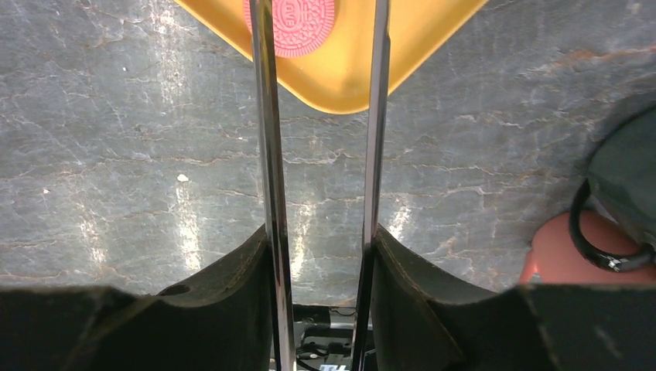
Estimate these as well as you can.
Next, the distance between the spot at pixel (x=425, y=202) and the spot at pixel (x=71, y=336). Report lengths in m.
0.25 metres
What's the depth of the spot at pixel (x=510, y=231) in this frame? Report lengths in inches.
11 inches
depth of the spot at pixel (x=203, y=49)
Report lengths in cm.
18 centimetres
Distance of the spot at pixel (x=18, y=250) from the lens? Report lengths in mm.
270 millimetres
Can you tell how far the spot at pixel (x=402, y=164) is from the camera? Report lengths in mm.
236 millimetres
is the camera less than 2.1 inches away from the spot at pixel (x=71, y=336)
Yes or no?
Yes
